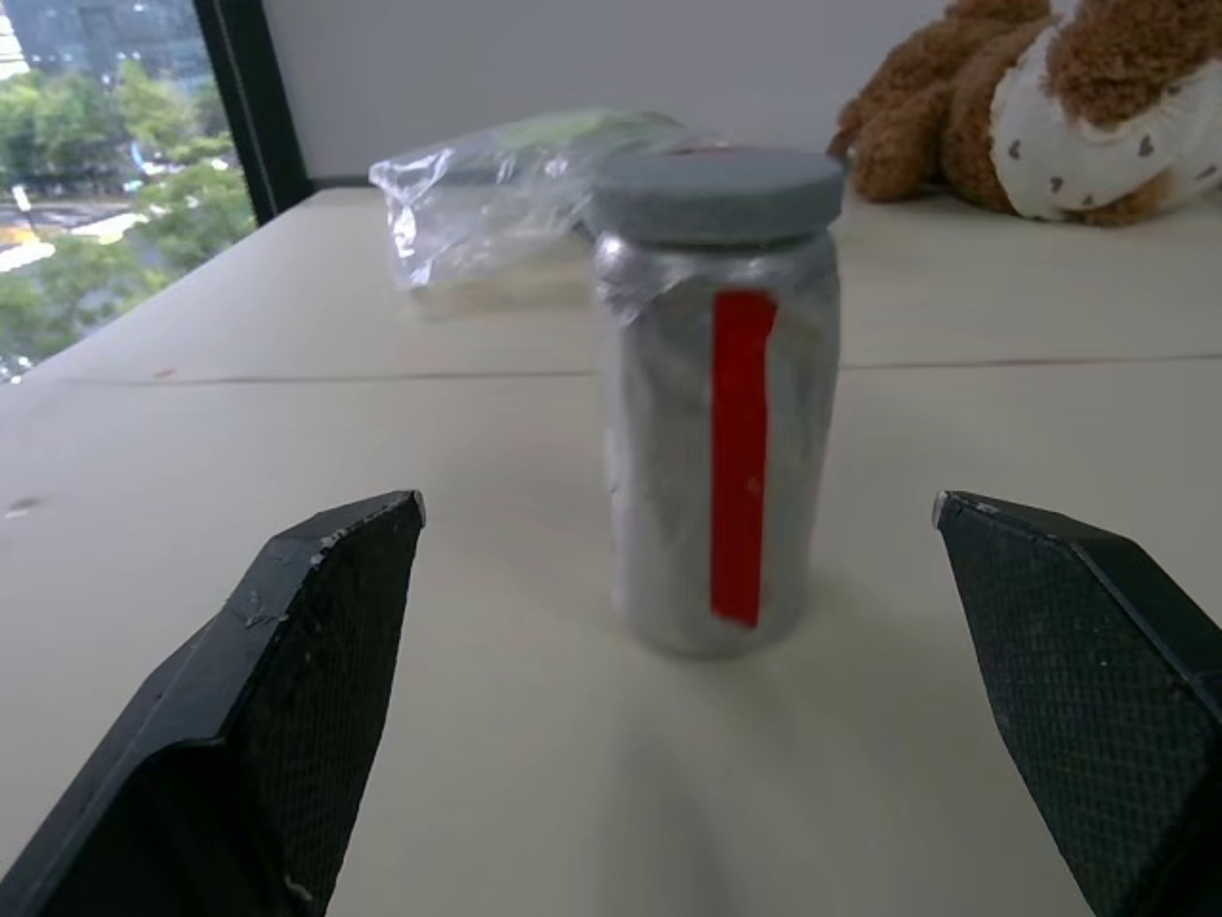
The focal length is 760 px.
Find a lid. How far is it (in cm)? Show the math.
Location: (715, 193)
Edge pixels: (592, 197), (841, 197)
Size in the image = 841 − 592 = 249 px
Physical size ≈ 4.2 cm
Depth = focal length × physical size / size in the image = 760 × 4.2 / 249 = 12.8 cm
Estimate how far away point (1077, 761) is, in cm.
7.1
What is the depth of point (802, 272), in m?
0.128
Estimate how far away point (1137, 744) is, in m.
0.063
